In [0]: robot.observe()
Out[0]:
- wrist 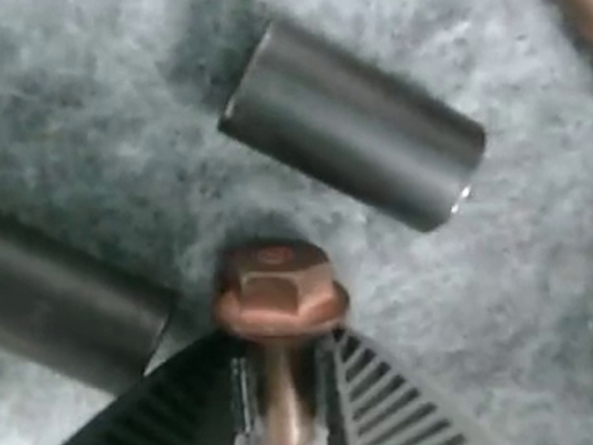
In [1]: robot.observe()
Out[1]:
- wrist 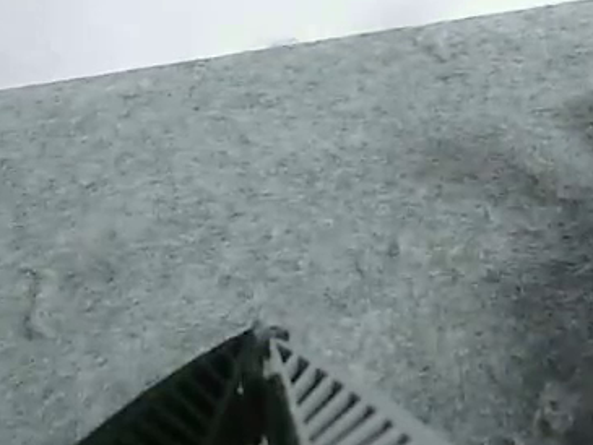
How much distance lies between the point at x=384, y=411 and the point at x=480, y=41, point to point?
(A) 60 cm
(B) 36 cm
(B) 36 cm

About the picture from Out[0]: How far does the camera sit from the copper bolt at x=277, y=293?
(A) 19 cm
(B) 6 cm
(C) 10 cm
(C) 10 cm

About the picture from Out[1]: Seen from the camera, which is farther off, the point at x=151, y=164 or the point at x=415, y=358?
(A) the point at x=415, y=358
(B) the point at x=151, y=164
(B) the point at x=151, y=164

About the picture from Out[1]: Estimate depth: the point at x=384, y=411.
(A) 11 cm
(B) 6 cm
(A) 11 cm

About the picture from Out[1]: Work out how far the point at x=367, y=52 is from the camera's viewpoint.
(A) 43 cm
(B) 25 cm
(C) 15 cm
(A) 43 cm

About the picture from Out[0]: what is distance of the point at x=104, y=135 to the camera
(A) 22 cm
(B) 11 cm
(B) 11 cm

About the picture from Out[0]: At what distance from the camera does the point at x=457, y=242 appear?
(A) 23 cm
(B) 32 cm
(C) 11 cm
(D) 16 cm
(C) 11 cm

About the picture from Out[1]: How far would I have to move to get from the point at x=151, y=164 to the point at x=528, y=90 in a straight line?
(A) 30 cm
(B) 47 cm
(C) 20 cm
(C) 20 cm

